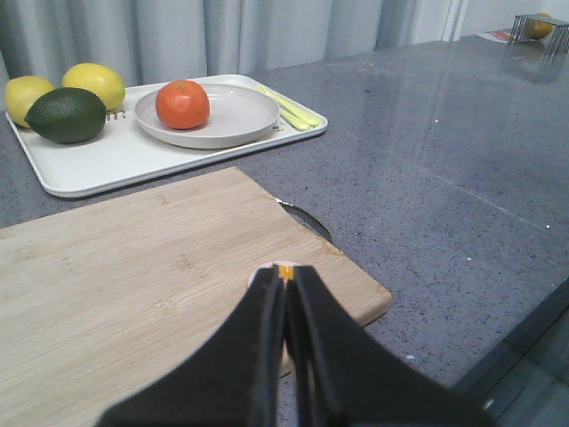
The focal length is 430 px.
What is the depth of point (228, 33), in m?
0.791
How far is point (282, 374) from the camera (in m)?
0.241
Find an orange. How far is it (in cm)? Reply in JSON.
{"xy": [182, 102], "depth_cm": 56.0}
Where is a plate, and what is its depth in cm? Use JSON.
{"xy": [244, 113], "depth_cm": 66.5}
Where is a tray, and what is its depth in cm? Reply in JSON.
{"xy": [125, 156], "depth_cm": 52.8}
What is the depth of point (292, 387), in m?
0.251
